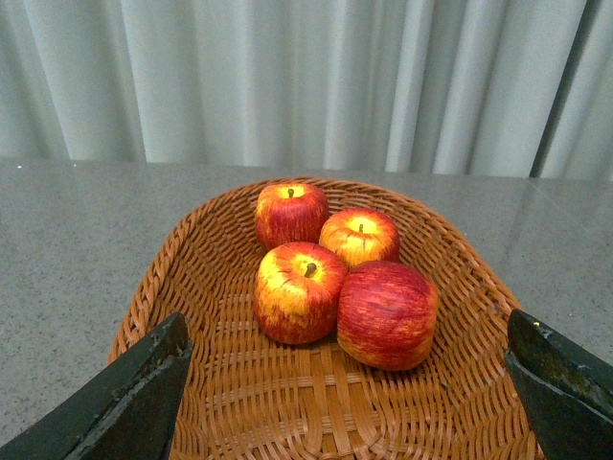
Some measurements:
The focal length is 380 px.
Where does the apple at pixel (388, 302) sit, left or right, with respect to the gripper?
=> Right
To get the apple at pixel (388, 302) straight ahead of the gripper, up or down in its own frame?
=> Down
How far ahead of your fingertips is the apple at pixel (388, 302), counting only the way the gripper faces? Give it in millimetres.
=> 98 millimetres
